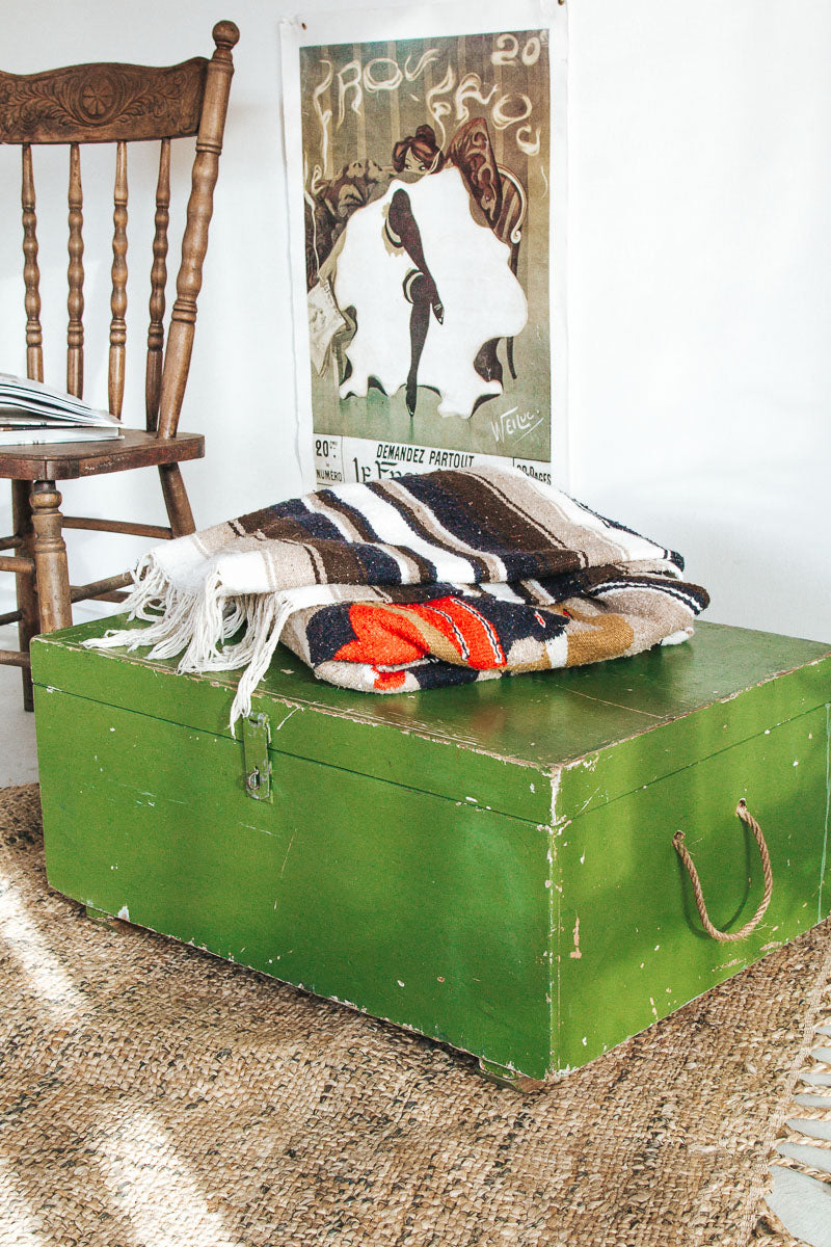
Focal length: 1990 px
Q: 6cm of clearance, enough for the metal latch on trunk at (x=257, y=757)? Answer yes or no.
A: Yes.
